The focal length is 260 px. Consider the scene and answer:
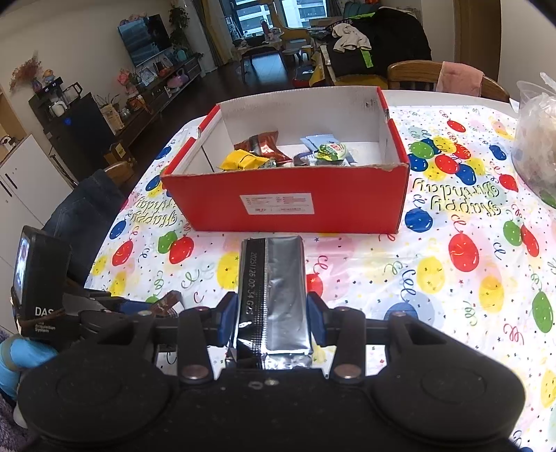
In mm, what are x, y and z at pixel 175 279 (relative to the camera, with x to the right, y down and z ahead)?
(-132, 57, 330)

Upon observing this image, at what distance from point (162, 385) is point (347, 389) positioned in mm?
42

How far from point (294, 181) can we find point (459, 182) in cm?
26.9

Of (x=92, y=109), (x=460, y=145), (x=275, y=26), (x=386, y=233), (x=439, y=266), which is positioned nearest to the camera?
(x=439, y=266)

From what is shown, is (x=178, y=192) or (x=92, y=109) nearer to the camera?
(x=178, y=192)

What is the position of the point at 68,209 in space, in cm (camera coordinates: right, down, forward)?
(-51.4, -6.9, 49.9)

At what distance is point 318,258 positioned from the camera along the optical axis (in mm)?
298

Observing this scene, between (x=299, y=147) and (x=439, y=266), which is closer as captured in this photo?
(x=439, y=266)

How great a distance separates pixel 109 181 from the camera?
23.28 inches

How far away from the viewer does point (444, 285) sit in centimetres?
23.6

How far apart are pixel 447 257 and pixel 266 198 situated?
0.23 metres

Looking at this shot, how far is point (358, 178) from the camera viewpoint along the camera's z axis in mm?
233

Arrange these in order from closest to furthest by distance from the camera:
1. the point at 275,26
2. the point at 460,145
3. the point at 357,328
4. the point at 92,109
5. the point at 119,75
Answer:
the point at 357,328, the point at 460,145, the point at 92,109, the point at 119,75, the point at 275,26

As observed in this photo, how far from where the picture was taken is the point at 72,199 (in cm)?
51.5

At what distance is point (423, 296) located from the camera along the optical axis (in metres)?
0.24

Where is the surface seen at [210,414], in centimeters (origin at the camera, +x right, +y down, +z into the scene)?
(-1.3, 3.6, 4.3)

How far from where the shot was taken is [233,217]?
1.076ft

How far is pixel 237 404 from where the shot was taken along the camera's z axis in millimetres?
46

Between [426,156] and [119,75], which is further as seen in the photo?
[119,75]

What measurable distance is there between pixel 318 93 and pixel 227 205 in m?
0.24

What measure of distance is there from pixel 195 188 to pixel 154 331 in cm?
23.5

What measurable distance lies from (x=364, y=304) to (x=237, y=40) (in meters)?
3.93

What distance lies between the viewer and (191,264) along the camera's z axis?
13.28 inches
